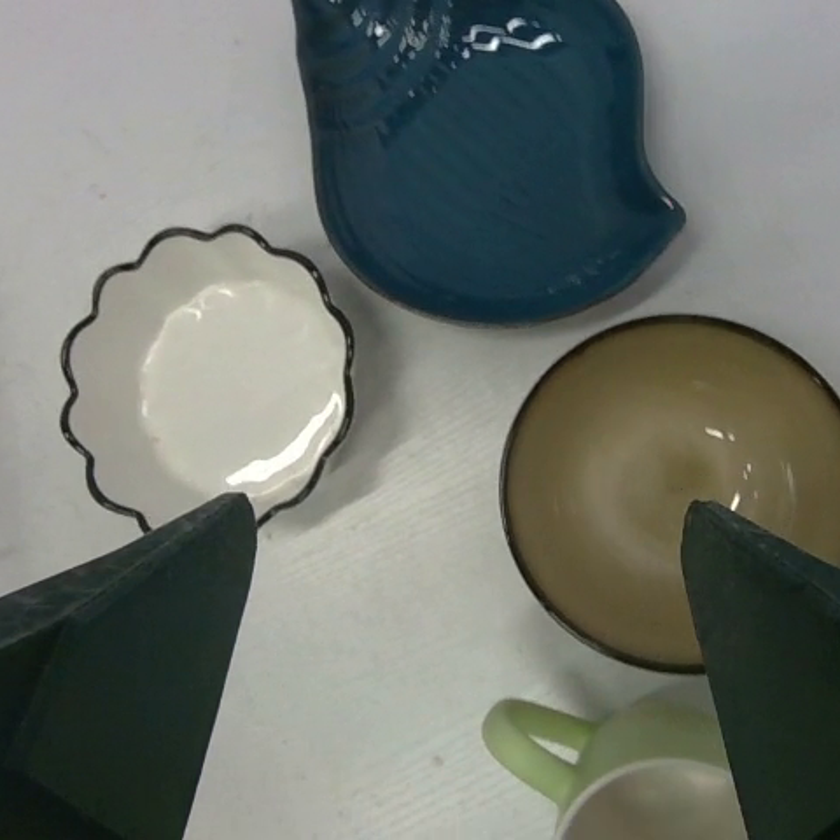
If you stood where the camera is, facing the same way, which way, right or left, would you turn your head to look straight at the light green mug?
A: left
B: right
B
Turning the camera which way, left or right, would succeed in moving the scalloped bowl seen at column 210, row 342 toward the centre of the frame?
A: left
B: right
A
